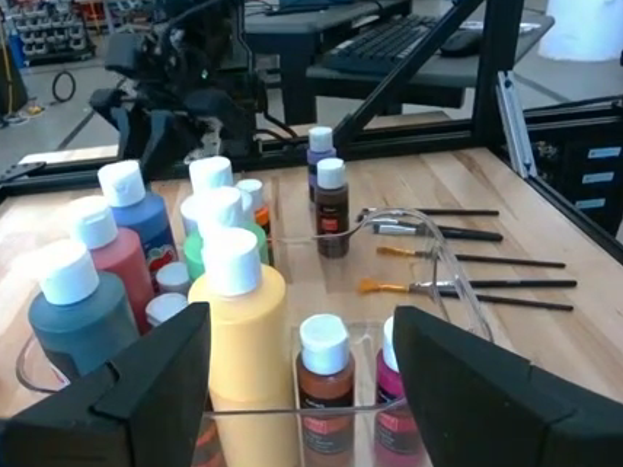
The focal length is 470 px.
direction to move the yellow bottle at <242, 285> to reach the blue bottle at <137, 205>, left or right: left
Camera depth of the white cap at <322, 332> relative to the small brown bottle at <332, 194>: closer.
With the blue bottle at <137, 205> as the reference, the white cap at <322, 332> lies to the right in the picture.
